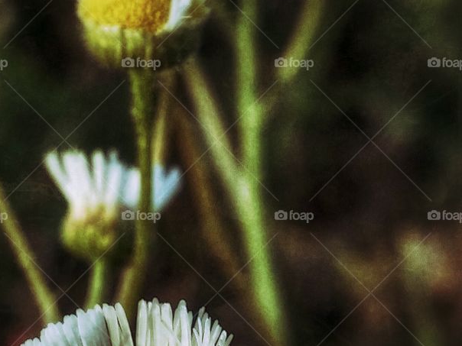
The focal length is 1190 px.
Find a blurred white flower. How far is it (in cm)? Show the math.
Location: (105, 183)
Edges: (50, 174), (177, 191)
Size in the image = sqrt((177 - 50)^2 + (191 - 174)^2) = 128 px
Real size ≈ 1.0 cm
Depth = focal length * real size / size in the image = 1190 * 1.0 / 128 = 9.3 cm
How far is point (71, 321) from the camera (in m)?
0.09
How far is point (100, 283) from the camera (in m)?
0.10
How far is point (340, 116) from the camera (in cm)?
9.5
